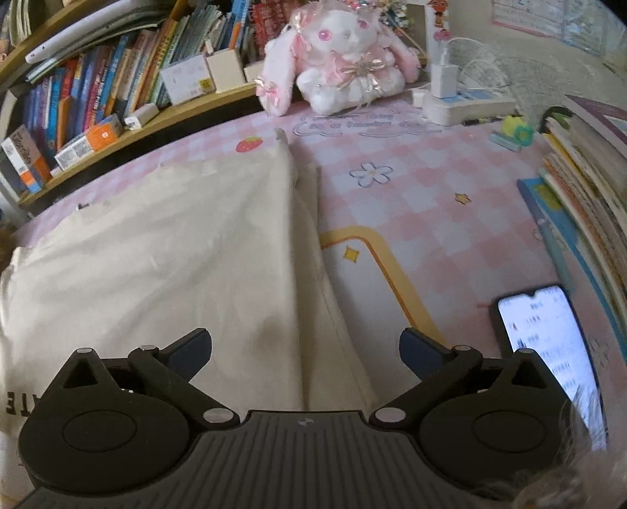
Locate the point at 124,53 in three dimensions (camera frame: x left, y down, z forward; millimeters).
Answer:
(313, -364, 343)

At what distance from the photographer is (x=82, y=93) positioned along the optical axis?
0.364 meters

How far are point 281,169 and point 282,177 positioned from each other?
1.4cm

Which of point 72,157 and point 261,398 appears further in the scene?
point 72,157

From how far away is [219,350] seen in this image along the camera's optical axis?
0.189 m

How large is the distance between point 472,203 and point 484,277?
0.270 feet

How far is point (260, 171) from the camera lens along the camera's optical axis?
0.298 m

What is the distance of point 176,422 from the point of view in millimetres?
50

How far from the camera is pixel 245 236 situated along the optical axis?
9.60 inches

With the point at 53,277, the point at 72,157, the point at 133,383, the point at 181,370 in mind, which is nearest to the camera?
the point at 133,383

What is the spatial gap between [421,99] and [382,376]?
368 mm

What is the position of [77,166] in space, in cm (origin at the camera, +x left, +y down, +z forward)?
(42.3, -17.6, 40.8)

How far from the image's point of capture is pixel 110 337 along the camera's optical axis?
0.209 meters

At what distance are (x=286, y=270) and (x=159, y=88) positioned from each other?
0.453m

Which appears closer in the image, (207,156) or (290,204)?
(290,204)

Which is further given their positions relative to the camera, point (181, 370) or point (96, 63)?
point (96, 63)

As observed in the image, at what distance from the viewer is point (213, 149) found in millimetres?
372

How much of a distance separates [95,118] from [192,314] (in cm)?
48.7

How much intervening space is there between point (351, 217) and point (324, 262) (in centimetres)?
5.2

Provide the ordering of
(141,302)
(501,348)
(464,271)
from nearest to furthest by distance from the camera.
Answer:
(501,348) → (464,271) → (141,302)

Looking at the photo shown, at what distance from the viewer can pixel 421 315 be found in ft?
0.599

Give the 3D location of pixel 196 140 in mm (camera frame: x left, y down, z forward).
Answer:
(165, -185, 405)

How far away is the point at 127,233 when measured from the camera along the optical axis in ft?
0.938
